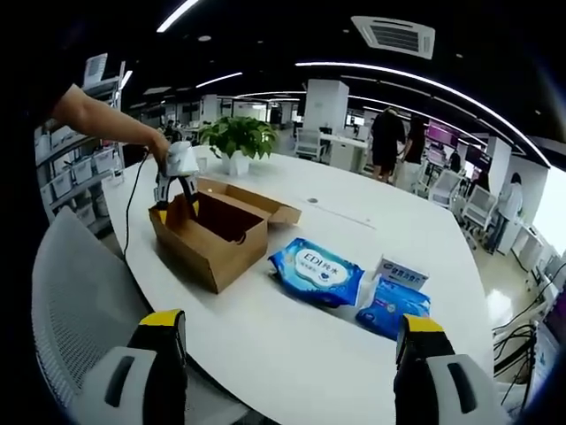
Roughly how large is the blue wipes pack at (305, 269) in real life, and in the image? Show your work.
True size ≈ 17.3 cm
Edge pixels: (273, 254), (357, 295)
Size in the image = √((357 − 273)² + (295 − 254)²) = 93 px
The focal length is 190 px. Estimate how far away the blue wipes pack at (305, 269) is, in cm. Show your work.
Depth = focal length × true size / size in the image = 190 × 17.3 / 93 = 35.3 cm
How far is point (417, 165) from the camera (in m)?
2.16
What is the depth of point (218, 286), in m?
0.31
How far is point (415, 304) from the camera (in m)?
0.25
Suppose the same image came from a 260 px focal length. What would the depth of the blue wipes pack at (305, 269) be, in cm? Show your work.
Depth = focal length × true size / size in the image = 260 × 17.3 / 93 = 48.4 cm
